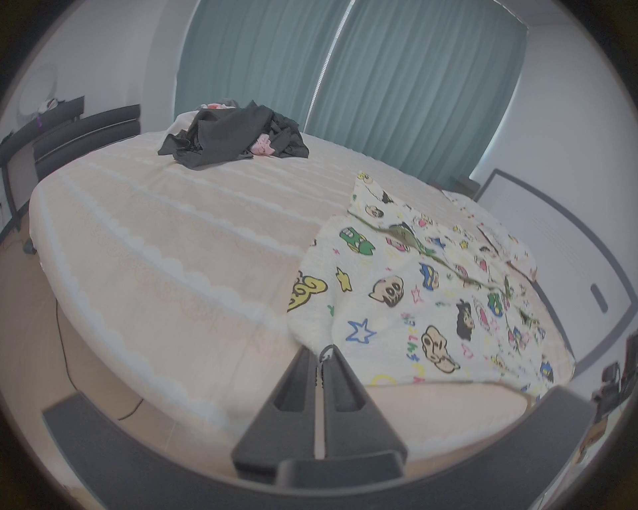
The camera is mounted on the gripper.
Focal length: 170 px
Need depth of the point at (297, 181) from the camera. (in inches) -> roughly 13.3 in
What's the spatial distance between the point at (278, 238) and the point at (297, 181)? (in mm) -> roughly 199 mm
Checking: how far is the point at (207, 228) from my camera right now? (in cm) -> roughly 16.6 cm
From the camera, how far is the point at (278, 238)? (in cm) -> roughly 19.0 cm
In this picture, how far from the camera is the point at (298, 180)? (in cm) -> roughly 34.4 cm
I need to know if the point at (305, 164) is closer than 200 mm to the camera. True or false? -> false
